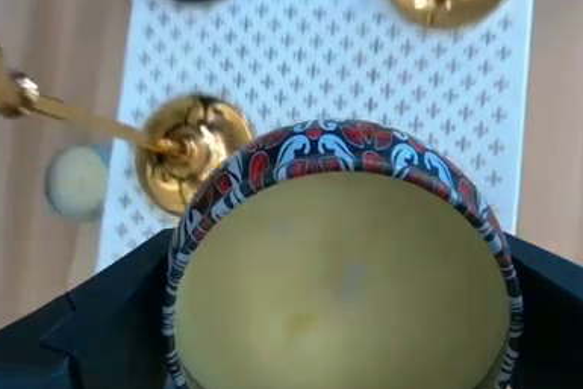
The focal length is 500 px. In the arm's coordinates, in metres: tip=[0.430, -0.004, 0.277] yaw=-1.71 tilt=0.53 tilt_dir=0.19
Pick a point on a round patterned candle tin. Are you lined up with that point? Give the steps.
Round patterned candle tin: pixel (338, 297)
Going straight down, the gripper lands at: (339, 259)
Error right in the image ≈ 0.002 m
Error up in the image ≈ -0.007 m
Image right, in the arm's axes = (cos(yaw), sin(yaw)) = (cos(-1.71), sin(-1.71)) = (-0.139, -0.990)
Image up, in the arm's axes = (-sin(yaw), cos(yaw)) = (0.990, -0.139)
Move = error right · image right + error up · image up = 0.002 · (-0.139, -0.990) + (-0.007) · (0.990, -0.139) = (-0.007, -0.001) m
Goal = tip + move = (0.430, -0.004) + (-0.007, -0.001) = (0.423, -0.005) m
Length of the move = √((-0.007)² + (-0.001)²) = 0.007 m
Lined up (within 0.02 m)? 0.007 < 0.02, so yes
